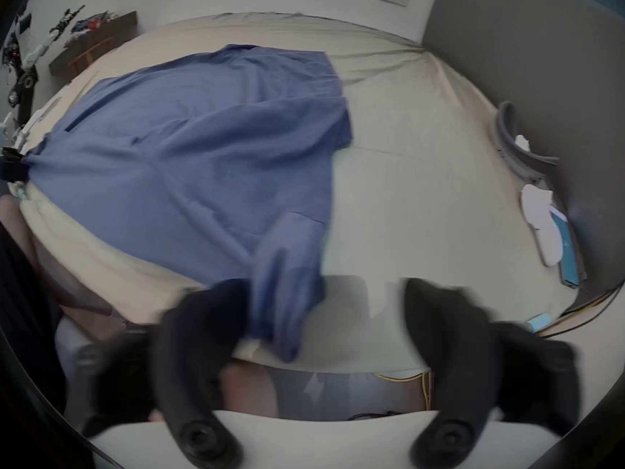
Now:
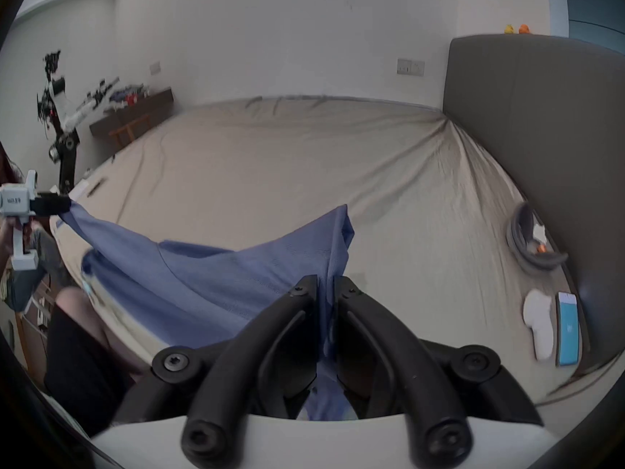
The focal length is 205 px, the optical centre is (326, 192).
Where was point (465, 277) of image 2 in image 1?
[455, 150]
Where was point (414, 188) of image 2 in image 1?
[390, 73]
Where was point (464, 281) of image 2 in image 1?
[455, 153]
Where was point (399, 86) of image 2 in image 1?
[380, 13]
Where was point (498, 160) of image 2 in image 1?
[478, 84]
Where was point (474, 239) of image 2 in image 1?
[459, 124]
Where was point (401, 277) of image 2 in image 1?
[379, 129]
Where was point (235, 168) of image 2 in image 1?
[191, 51]
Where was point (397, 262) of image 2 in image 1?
[373, 117]
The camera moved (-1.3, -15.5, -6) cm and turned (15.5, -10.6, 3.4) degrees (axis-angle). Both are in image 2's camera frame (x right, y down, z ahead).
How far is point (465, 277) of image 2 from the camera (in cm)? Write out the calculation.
Match in image 1: (455, 150)
Lens distortion: too large to triangulate
Depth: about 28.5 cm
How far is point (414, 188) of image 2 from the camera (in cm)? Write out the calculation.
Match in image 1: (390, 73)
Lens distortion: too large to triangulate
Depth: about 48.6 cm
